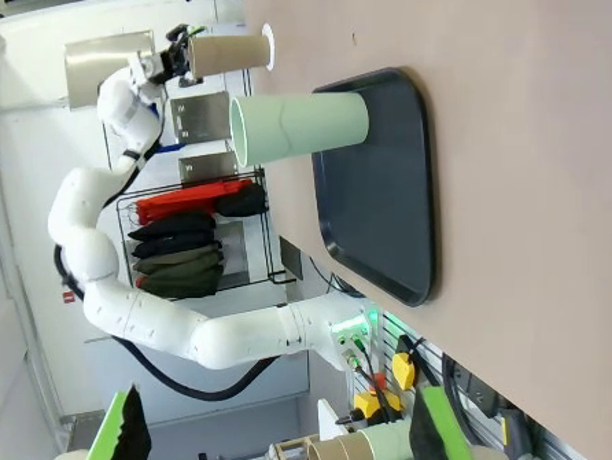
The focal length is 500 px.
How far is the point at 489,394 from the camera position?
64.8 cm

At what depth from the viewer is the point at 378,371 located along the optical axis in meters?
1.02

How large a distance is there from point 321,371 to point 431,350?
340.0 cm

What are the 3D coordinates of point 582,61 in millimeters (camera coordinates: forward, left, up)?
(279, -182, 113)

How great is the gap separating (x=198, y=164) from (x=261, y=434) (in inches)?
115.33

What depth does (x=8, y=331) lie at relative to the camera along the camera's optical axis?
3.47 metres

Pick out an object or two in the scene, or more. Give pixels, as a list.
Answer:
- wire rack [265,228]

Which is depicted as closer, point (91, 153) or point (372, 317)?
point (372, 317)

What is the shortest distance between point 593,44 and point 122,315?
3.129 feet

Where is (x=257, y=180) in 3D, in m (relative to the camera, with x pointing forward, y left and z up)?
(4.388, 0.429, 0.442)

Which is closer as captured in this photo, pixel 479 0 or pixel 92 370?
pixel 479 0

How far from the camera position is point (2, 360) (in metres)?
3.19

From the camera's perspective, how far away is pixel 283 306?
1.07 metres

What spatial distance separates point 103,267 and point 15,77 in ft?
11.90

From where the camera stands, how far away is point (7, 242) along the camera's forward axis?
11.988ft

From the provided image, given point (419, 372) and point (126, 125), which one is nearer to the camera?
point (419, 372)

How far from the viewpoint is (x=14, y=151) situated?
147.11 inches

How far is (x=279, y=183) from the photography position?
108.5 cm
